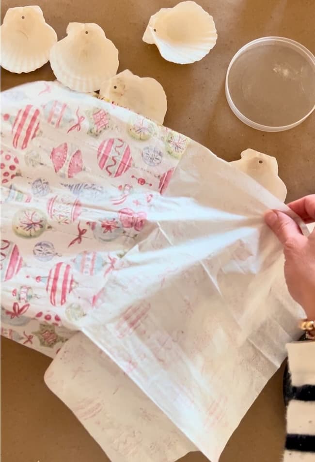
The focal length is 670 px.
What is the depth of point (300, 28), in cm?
78.9
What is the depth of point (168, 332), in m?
0.613
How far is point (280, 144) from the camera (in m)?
0.761
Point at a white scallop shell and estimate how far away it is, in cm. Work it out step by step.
Pixel: (84, 57)
Endpoints: (72, 89), (96, 24)
Span in the image = sqrt((96 - 72)^2 + (89 - 24)^2) = 69 px
Actual span ≈ 7.5 cm
Distance = focal length * actual span / span in the image = 670 * 7.5 / 69 = 72.8 cm
